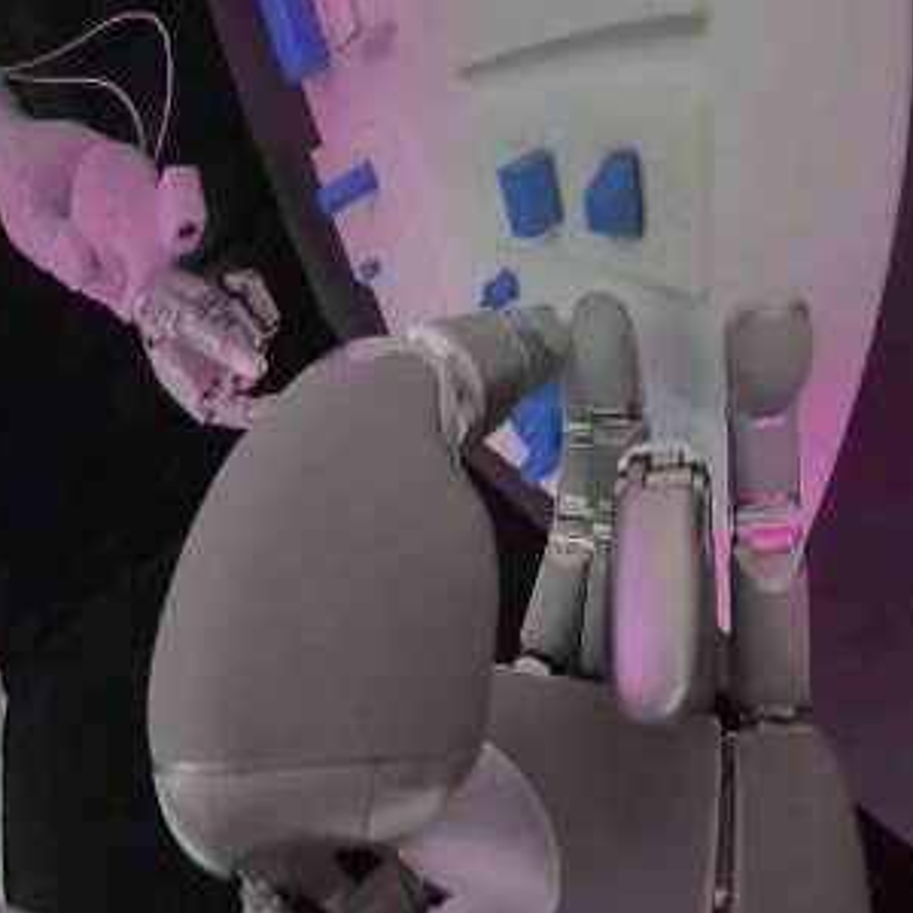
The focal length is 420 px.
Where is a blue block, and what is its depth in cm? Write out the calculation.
Pixel: (616, 196)
Edge pixels: (614, 153), (614, 235)
Span in the image = 235 - 153 = 82 px
Real span: about 2.1 cm
Distance = focal length * real span / span in the image = 420 * 2.1 / 82 = 10.8 cm
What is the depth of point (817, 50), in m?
0.066
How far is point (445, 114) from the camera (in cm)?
17.7
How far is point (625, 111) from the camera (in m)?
0.109
